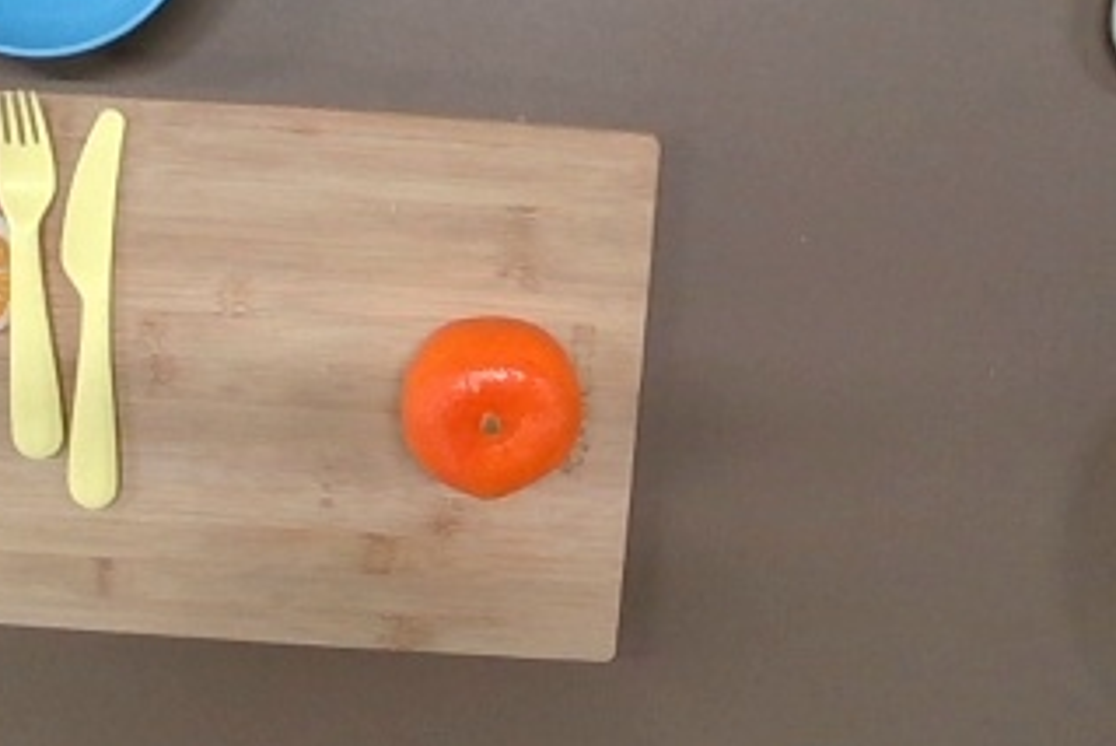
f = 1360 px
Input: Please work out how wide the orange at (495, 394) is. Give it in inches.
Output: approximately 2.8 inches
Input: From where this photo was taken, how far away is the wooden cutting board, in inches?
Output: approximately 22.9 inches
Input: Looking at this photo, what's the depth of the orange at (495, 394), in inches?
Output: approximately 21.1 inches
Input: What's the length of the vector from the orange at (495, 394) to the wooden cutting board at (292, 239), in inches?
Output: approximately 4.6 inches
